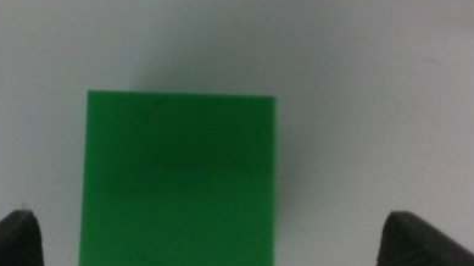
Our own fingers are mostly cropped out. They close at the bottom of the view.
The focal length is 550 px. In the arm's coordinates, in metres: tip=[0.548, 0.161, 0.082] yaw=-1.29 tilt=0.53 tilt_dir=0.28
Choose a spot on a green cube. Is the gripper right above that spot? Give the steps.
Green cube: pixel (176, 225)
Spot straight below the gripper: (200, 253)
Gap right in the picture ≈ -0.006 m
Gap up in the picture ≈ 0.007 m
Picture right, in the arm's axes = (cos(yaw), sin(yaw)) = (cos(-1.29), sin(-1.29)) = (0.277, -0.961)
Picture up, in the arm's axes = (-sin(yaw), cos(yaw)) = (0.961, 0.277)
Move = gap right × picture right + gap up × picture up = -0.006 × (0.277, -0.961) + 0.007 × (0.961, 0.277) = (0.005, 0.008) m
Target = tip + move = (0.548, 0.161) + (0.005, 0.008) = (0.553, 0.169) m
Distance to move = √(0.005² + 0.008²) = 0.009 m
Lined up (within 0.02 m)? 0.009 < 0.02, so yes
